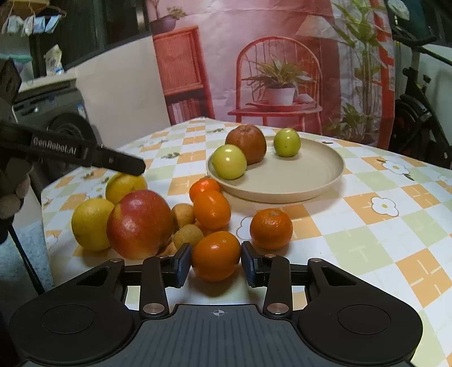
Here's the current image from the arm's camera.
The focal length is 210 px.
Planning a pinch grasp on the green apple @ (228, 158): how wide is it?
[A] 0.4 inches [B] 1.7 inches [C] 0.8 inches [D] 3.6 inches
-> B
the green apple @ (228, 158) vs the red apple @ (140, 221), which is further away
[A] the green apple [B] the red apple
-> A
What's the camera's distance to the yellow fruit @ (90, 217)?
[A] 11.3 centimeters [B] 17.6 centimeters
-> B
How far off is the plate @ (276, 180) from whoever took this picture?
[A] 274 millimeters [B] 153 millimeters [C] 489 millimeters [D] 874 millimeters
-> A
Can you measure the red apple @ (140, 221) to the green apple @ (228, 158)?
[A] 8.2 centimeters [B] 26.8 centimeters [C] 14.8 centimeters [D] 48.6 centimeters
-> C
